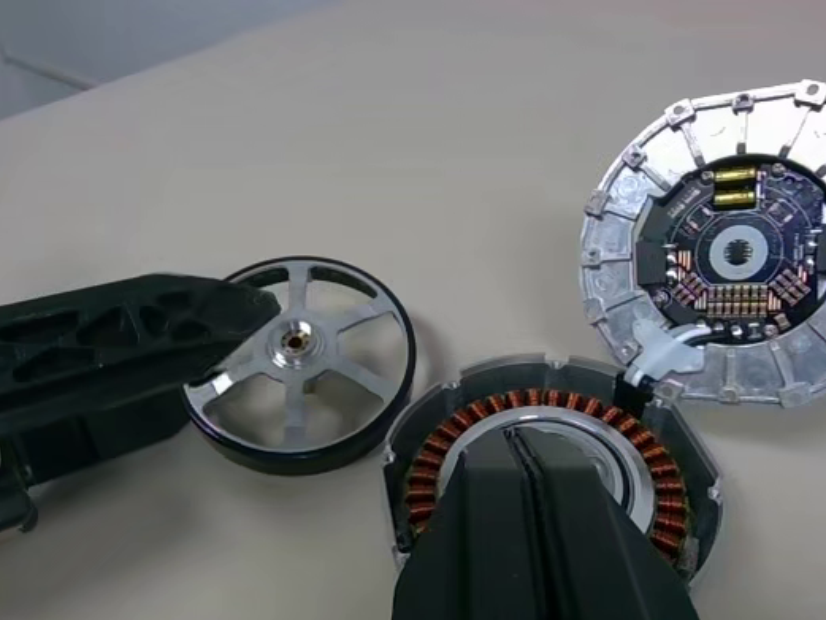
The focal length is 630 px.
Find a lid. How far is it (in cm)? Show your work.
Pixel: (758, 237)
Opposite edges: (752, 402), (765, 90)
Apparent size = sqrt((765 - 752)**2 + (402 - 90)**2) = 312 px
Physical size ~ 8.5 cm
Depth = focal length * physical size / apparent size = 630 * 8.5 / 312 = 17.2 cm
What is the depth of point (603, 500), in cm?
7.1
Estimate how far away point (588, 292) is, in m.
0.196
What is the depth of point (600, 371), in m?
0.194
